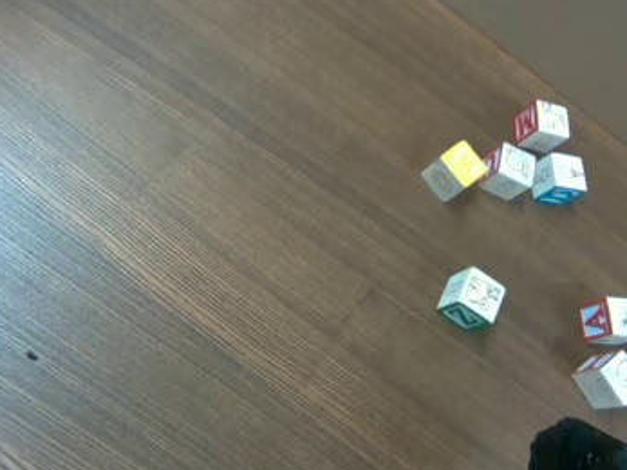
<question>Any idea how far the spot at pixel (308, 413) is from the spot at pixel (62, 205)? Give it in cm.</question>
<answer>Around 20.6 cm, point to point.</answer>
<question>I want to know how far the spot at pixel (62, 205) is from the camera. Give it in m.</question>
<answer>Maybe 0.364 m.</answer>
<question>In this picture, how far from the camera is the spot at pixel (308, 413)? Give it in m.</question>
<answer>0.373 m.</answer>
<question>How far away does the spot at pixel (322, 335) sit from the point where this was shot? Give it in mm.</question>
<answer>The spot at pixel (322, 335) sits about 395 mm away.</answer>
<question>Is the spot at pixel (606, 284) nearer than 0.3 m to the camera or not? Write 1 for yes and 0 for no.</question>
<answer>0</answer>
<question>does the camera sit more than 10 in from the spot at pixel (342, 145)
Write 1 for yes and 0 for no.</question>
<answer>1</answer>
